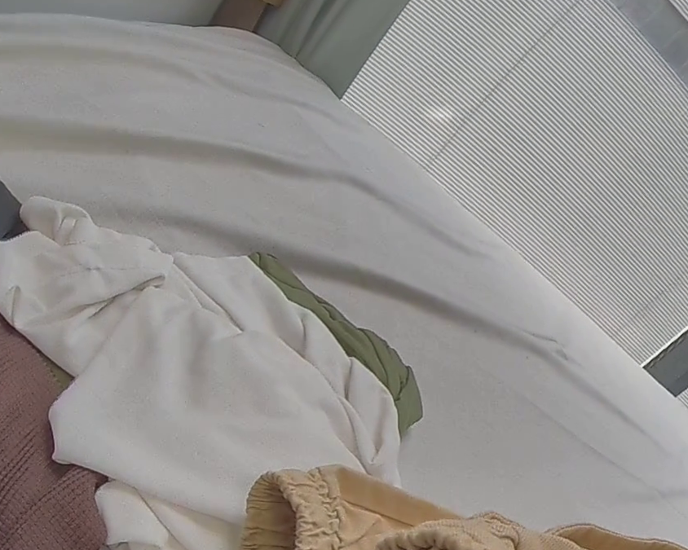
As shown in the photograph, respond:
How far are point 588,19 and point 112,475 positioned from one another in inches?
49.84

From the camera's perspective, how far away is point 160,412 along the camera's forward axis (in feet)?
0.59

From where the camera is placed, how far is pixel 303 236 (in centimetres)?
43.3

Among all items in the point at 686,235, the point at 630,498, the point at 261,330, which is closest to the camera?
the point at 261,330

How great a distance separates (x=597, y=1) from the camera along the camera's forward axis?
0.88 metres

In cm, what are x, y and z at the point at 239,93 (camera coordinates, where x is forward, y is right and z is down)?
(64.5, -16.6, -27.2)

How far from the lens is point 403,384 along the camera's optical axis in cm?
29.9

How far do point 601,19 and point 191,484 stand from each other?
1.26 metres

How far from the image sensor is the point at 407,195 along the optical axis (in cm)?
75.8

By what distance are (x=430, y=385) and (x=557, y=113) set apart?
0.96m

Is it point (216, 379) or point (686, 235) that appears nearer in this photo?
point (216, 379)

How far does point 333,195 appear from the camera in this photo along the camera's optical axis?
0.56 meters

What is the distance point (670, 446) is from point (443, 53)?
3.612 feet

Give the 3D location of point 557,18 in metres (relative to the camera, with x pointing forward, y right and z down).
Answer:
(0.931, 0.493, -0.693)

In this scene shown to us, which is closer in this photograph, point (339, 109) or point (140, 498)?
point (140, 498)

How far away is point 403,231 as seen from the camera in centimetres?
60.8

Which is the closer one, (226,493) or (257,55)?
(226,493)

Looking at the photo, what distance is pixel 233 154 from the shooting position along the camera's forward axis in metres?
0.48

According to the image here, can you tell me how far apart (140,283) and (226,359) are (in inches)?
2.72

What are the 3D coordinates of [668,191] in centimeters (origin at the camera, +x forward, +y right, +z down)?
(96.6, 88.7, -28.3)

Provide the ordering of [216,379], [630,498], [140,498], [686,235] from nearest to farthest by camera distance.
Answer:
[140,498] → [216,379] → [630,498] → [686,235]

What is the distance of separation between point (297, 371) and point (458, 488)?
160 mm

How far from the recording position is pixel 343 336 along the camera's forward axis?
0.30m
